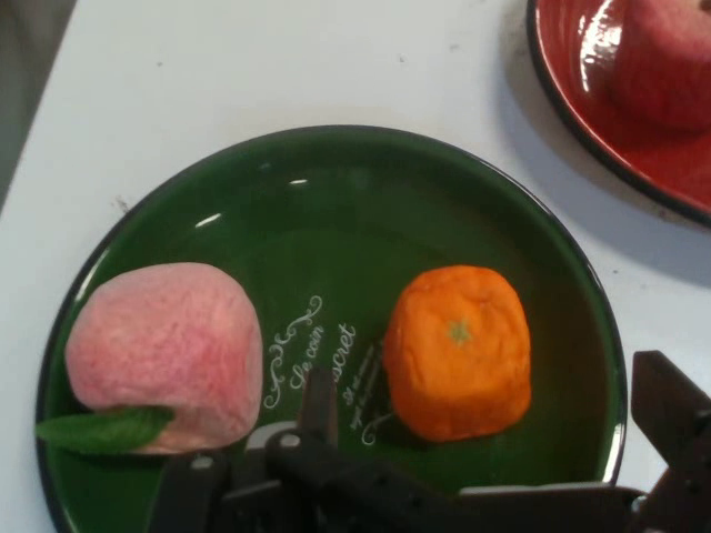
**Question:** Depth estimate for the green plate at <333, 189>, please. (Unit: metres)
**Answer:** 0.313 metres

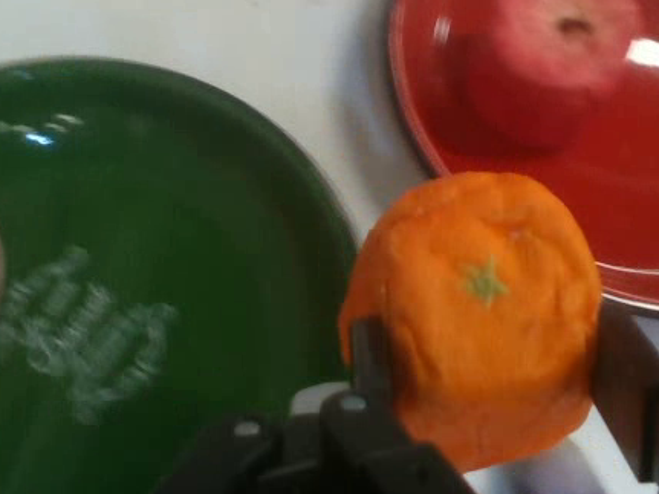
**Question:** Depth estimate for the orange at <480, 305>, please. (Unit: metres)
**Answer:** 0.175 metres

